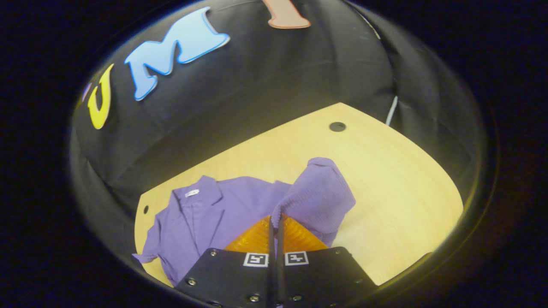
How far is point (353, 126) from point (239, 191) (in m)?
0.386

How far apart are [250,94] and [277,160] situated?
0.762ft

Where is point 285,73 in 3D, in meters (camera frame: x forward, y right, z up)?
(0.343, 0.034, 0.289)

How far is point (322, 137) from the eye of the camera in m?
0.374

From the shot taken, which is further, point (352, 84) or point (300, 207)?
point (352, 84)

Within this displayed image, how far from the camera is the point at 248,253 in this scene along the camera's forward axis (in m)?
0.064

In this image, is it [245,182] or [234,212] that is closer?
[234,212]

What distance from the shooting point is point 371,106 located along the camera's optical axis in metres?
0.441

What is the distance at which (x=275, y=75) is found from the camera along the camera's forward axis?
33.9cm

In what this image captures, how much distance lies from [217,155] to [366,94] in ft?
2.158

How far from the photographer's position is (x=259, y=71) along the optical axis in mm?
317

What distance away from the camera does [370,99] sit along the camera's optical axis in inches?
16.62

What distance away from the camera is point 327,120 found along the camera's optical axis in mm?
426

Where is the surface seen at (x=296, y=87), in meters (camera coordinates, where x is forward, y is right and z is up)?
(0.387, 0.072, 0.258)

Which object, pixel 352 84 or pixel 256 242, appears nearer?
pixel 256 242

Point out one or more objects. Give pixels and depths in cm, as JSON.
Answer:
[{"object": "wooden table", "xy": [385, 179], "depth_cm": 20.9}, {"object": "purple collared garment", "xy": [206, 214], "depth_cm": 26.5}]

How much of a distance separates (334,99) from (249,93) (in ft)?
1.051

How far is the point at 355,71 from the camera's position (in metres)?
0.351
